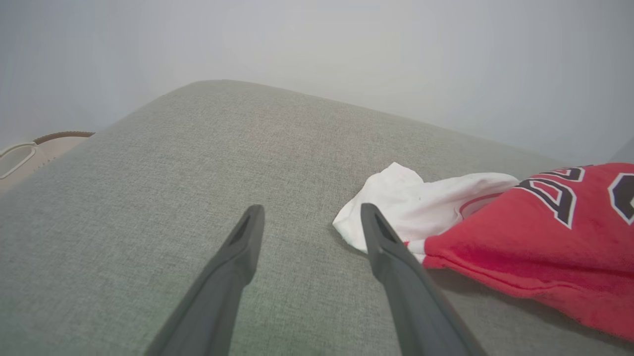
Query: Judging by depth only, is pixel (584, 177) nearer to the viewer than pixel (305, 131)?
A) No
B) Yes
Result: B
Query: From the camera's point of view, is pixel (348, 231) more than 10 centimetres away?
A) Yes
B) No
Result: A
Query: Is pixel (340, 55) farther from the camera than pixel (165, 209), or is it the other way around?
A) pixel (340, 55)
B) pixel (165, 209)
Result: A
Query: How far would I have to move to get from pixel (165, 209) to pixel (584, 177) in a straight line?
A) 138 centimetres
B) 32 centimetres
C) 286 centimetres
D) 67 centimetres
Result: B
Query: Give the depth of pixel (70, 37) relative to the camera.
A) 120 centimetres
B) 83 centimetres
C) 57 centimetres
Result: C
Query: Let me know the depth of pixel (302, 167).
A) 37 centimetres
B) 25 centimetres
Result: B
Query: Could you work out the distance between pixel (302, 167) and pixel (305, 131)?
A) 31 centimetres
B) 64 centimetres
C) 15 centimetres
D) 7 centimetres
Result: D
